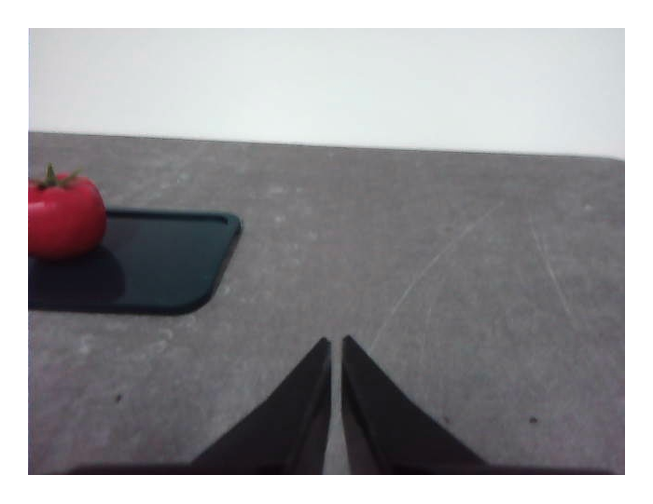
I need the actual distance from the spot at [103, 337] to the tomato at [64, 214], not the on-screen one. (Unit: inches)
4.5 inches
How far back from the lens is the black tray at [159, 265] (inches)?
14.5 inches
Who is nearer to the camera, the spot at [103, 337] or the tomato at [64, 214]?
the spot at [103, 337]
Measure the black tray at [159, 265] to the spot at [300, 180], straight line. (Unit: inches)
9.6 inches
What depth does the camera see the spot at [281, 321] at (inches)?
12.4 inches
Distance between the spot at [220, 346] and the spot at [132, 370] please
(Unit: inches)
2.2 inches
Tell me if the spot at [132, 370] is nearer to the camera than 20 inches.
yes
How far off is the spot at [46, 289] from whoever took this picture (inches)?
13.1 inches
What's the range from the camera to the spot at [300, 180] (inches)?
22.0 inches
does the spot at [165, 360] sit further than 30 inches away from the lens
no
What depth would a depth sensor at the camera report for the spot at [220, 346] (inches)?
11.5 inches
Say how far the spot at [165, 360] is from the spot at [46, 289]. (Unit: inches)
5.3 inches
